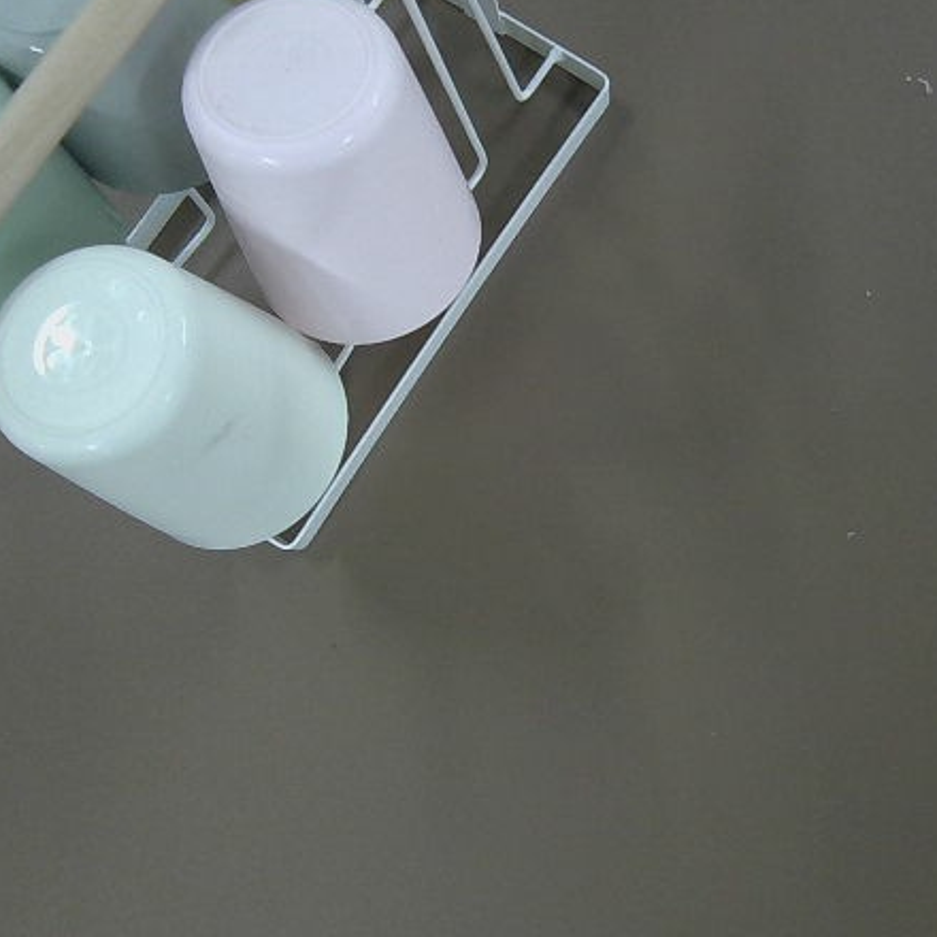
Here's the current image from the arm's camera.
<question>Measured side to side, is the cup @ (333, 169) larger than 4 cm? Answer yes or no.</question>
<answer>yes</answer>
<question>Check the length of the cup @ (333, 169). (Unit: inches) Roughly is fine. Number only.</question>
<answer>4</answer>
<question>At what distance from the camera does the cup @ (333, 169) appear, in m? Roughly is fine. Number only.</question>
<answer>0.25</answer>
